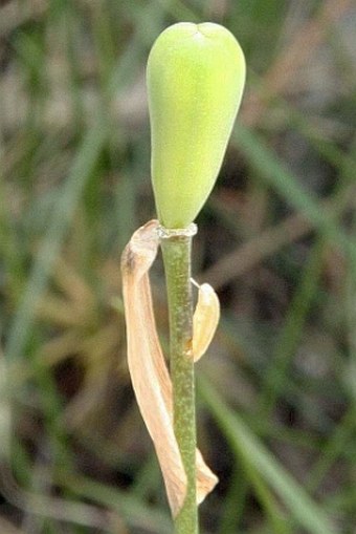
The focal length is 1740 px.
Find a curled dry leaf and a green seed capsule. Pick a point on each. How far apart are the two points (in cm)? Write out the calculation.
Curled dry leaf: pixel (155, 369), depth: about 24.2 cm
Green seed capsule: pixel (191, 114), depth: about 20.5 cm
Difference across the image: about 3.3 cm
Depth difference = 24.2 - 20.5 = 3.7 cm
Distance = sqrt(difference across the image^2 + depth difference^2) = sqrt(3.3^2 + 3.7^2) = 5.0 cm
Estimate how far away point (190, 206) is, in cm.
21.4
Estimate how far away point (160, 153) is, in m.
0.213
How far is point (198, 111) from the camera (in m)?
0.204
